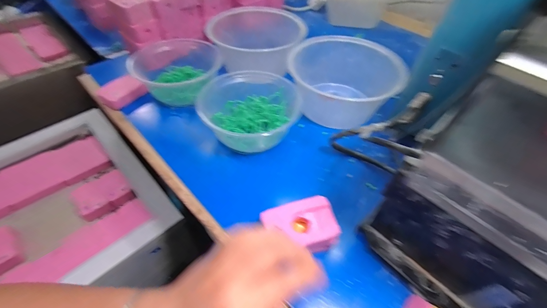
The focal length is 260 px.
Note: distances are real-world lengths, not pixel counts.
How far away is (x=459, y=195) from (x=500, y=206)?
2.0 centimetres

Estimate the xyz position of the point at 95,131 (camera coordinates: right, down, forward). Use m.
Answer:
(-0.414, -0.051, 0.606)

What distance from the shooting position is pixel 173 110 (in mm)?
421

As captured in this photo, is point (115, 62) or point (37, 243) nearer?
point (37, 243)

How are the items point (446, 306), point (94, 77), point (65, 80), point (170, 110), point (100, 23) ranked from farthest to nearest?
point (65, 80)
point (100, 23)
point (94, 77)
point (170, 110)
point (446, 306)

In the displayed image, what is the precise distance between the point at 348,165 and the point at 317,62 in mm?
184

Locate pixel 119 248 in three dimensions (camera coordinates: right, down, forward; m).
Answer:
(-0.249, 0.153, 0.421)

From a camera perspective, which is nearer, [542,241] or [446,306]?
[542,241]

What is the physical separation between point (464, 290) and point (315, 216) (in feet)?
0.457

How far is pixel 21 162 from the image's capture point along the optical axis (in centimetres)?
54.4

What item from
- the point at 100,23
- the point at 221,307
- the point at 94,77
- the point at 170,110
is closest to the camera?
the point at 221,307

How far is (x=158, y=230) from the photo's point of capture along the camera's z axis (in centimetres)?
44.1

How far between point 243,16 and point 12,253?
0.558 meters

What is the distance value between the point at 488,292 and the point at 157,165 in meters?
0.360

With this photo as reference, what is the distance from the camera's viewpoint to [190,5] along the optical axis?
46.9cm

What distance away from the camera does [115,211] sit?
1.647ft

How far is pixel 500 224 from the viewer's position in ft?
0.430

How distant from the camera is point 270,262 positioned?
0.188 m

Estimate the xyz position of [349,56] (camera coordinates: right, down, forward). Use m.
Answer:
(0.124, -0.159, 0.423)

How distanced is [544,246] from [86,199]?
611 mm

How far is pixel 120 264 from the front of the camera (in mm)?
414

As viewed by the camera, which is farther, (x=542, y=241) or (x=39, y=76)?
(x=39, y=76)

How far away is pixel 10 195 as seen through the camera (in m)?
0.506
